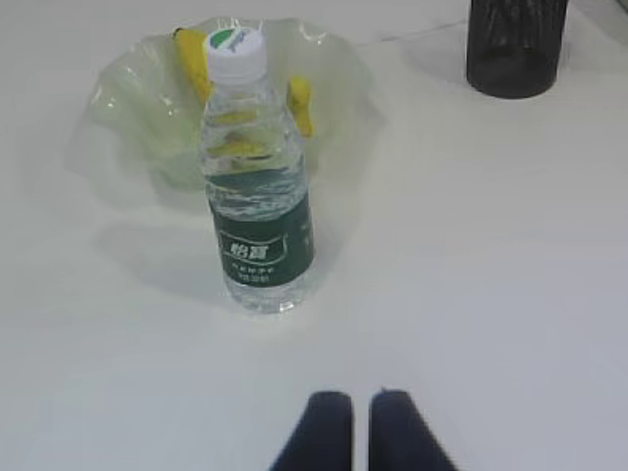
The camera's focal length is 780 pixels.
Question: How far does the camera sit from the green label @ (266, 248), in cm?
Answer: 45.4 cm

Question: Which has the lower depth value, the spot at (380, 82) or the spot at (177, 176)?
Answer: The spot at (177, 176)

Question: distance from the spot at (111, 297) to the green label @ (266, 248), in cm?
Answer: 12.6 cm

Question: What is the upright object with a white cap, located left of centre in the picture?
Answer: A plastic water bottle

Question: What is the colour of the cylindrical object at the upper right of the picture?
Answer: Black

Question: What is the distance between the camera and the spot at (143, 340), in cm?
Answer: 48.6 cm

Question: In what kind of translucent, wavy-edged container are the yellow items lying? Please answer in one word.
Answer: Bowl

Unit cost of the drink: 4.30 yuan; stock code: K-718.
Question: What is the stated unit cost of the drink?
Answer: The stated unit cost of the drink is 4.30 yuan.

